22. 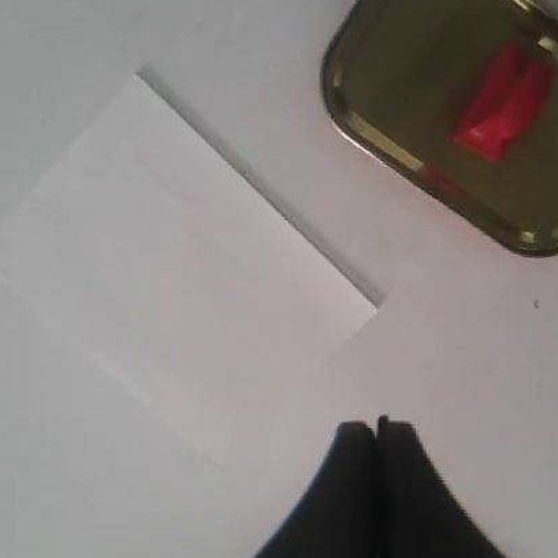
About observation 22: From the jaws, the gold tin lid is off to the right as seen in the photo.
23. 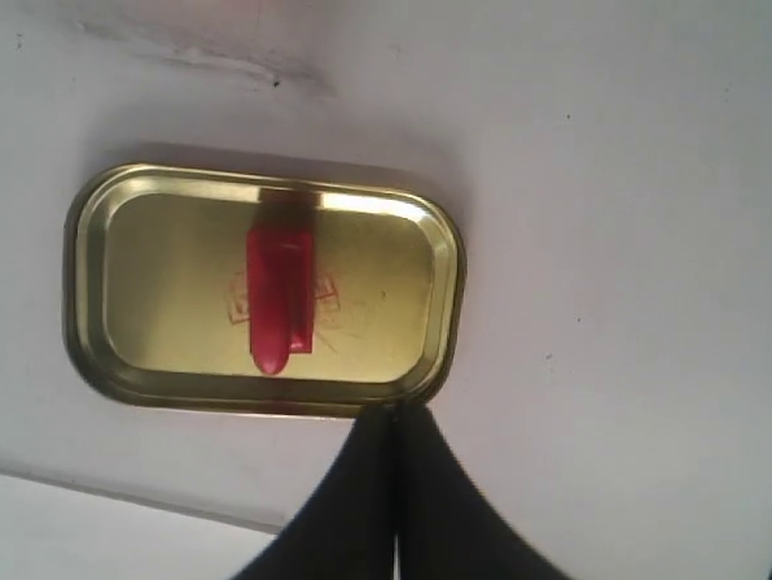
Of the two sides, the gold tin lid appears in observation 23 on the left.
